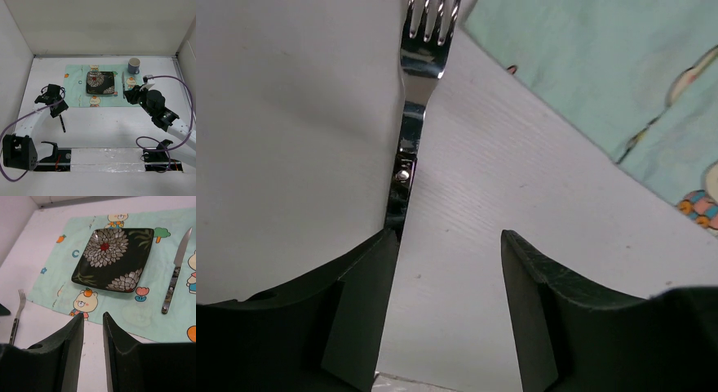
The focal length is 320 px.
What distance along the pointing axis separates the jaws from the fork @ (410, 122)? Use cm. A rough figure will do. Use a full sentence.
Projected onto the approach axis, the distance from the fingertips to the fork @ (410, 122) comes to 6 centimetres.
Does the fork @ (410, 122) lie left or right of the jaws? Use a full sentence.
To center on the fork @ (410, 122), the arm must translate left.
